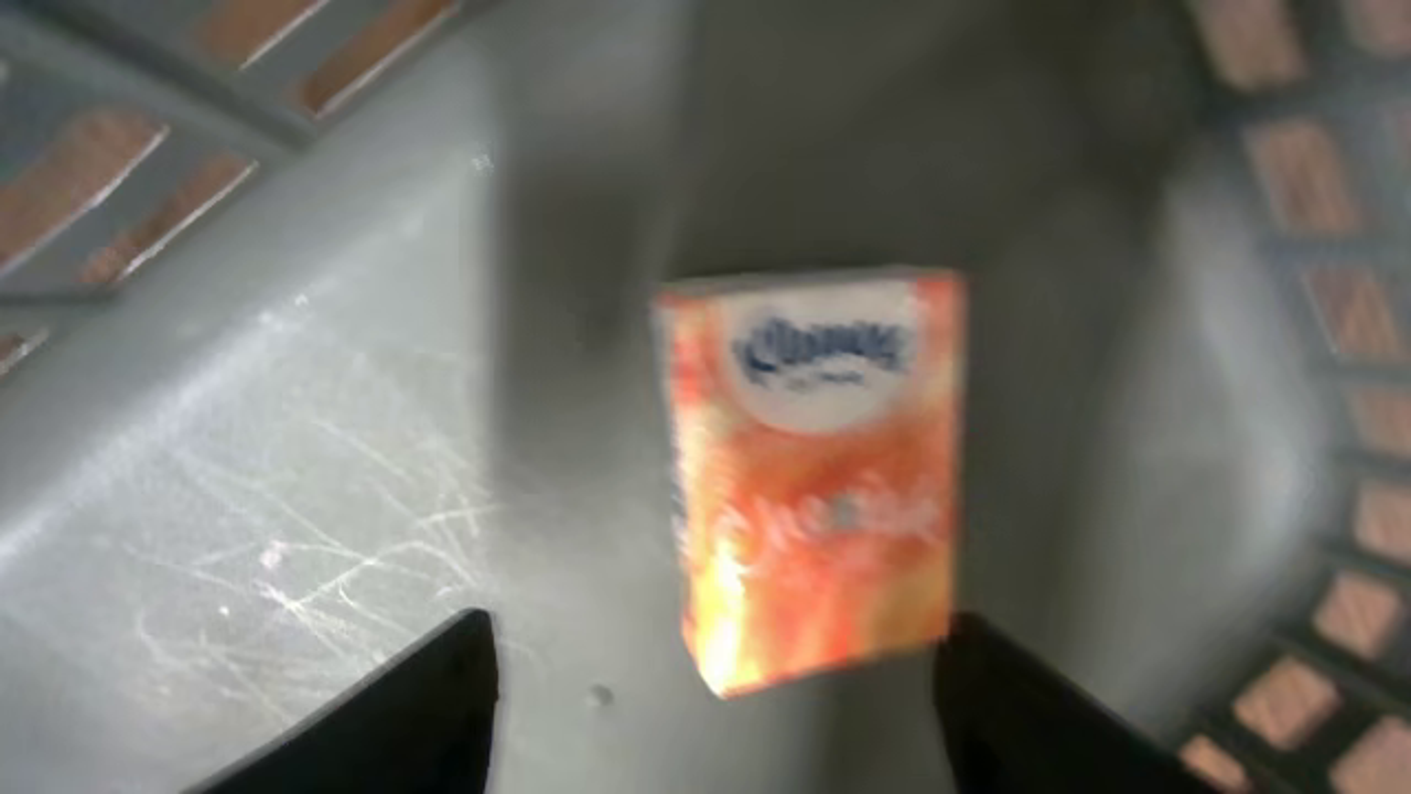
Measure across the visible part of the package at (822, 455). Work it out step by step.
Physical span ≈ 7.1 cm
Edges: (809, 279), (838, 664)
Span in the image = sqrt((838 - 809)^2 + (664 - 279)^2) = 386 px
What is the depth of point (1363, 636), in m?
0.175
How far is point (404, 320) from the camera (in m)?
0.129
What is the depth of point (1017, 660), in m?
0.076
